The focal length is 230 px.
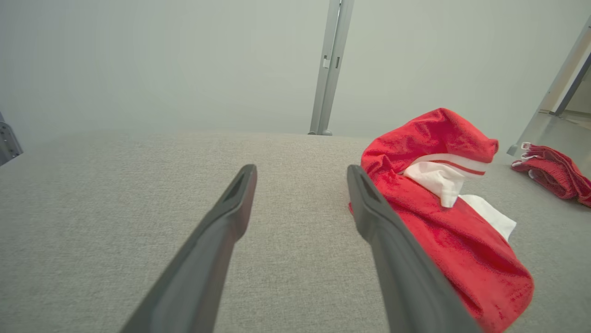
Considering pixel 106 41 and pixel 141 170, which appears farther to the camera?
pixel 106 41

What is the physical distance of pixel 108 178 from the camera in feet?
0.87

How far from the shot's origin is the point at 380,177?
25.5cm

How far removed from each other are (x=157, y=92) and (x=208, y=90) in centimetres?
13.3

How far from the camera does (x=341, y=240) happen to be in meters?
0.23

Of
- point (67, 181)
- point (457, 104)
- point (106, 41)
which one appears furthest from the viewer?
point (457, 104)

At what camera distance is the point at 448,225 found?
207 mm

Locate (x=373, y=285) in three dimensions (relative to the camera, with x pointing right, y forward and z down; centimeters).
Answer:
(6.9, 19.8, 11.2)

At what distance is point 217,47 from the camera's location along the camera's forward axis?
56.0 centimetres

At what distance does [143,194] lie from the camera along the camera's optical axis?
0.25 metres

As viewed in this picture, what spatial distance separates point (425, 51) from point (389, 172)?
22.31 inches

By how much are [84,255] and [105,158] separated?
161mm

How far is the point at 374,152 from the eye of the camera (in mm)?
256

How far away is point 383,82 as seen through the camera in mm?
670

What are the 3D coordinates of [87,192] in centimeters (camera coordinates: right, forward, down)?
(-23.3, 24.4, 3.7)

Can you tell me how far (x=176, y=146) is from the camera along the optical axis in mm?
346

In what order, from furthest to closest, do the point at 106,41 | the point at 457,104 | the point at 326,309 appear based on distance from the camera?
the point at 457,104, the point at 106,41, the point at 326,309

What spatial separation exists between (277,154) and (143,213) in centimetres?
19.7

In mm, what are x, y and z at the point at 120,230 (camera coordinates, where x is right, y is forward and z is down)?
(-167, 210, 68)

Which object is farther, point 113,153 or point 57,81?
point 57,81

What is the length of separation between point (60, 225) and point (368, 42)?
69.5 centimetres

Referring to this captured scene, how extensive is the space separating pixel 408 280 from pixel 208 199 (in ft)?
0.78
